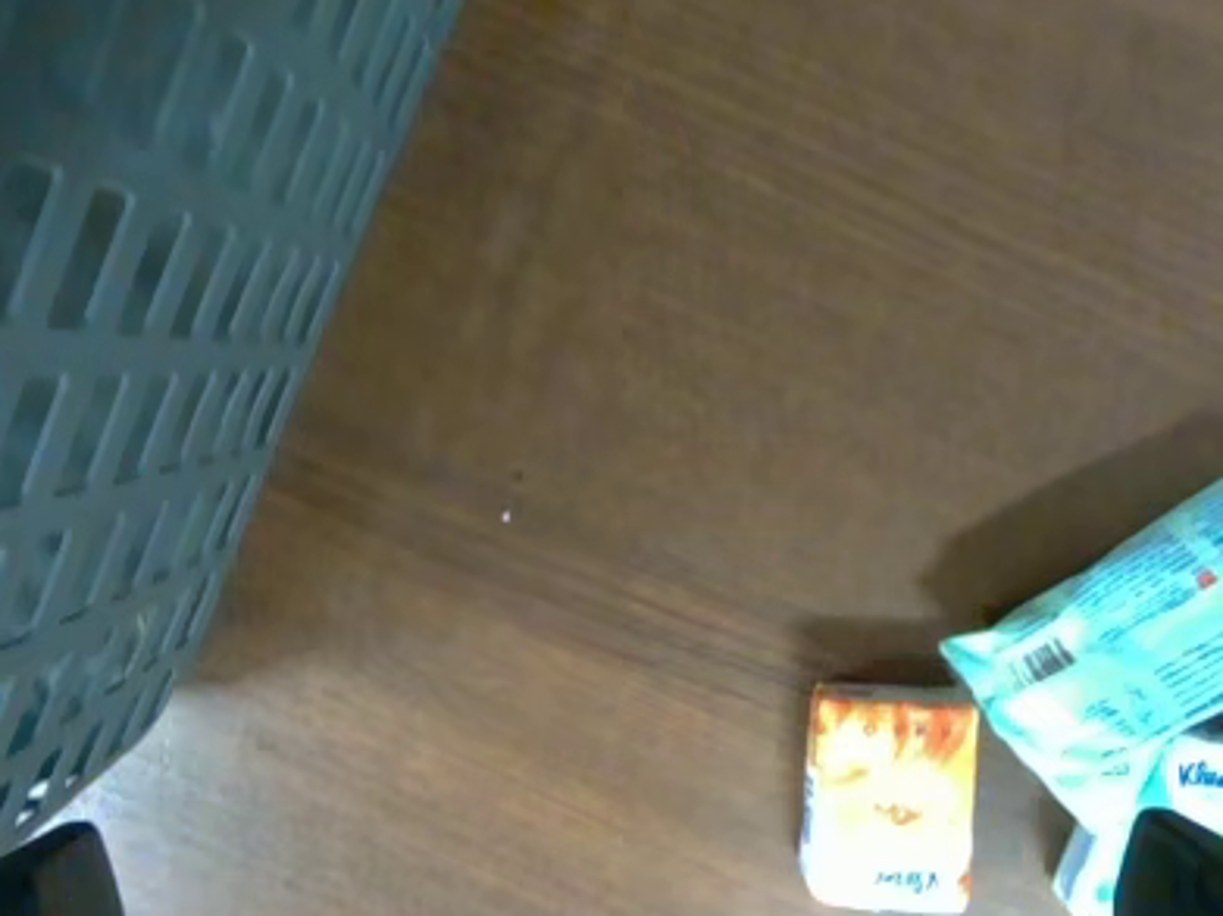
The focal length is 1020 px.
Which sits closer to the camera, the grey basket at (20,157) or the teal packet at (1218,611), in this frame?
the grey basket
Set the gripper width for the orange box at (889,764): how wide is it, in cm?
5.7 centimetres
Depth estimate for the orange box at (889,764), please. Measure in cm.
34.4 centimetres
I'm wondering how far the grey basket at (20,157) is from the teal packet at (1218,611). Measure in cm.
33.4 centimetres
